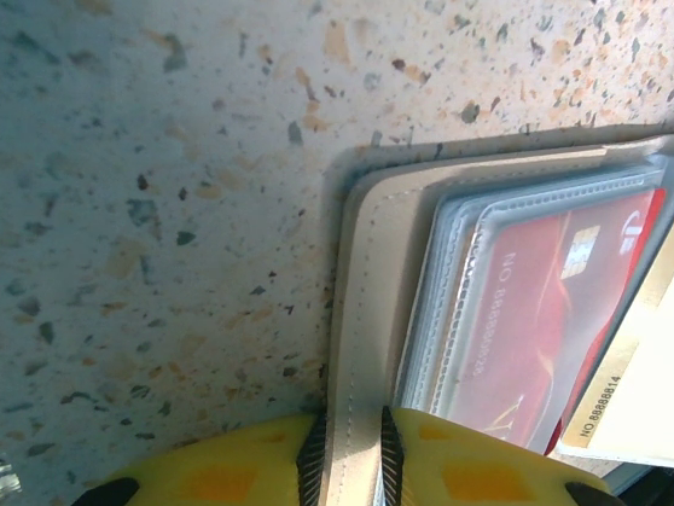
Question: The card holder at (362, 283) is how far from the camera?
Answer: 7.5 centimetres

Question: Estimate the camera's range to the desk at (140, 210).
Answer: 5.5 centimetres

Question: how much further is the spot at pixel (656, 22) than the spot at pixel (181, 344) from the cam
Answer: 2.2 centimetres

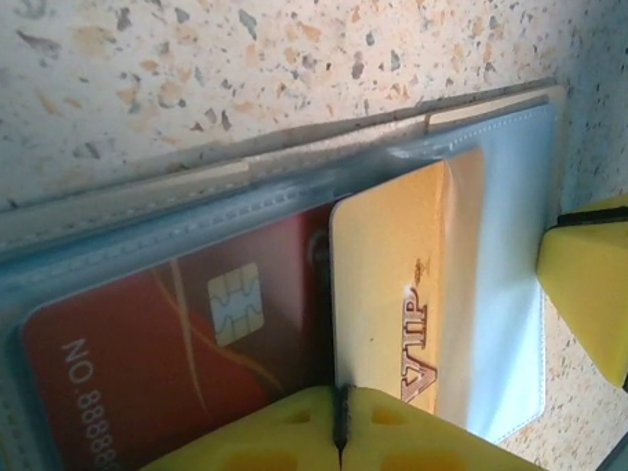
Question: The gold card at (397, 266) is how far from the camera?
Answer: 10.1 centimetres

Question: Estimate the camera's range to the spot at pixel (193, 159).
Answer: 7.8 centimetres

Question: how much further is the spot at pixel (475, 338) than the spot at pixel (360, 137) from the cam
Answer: 3.5 centimetres

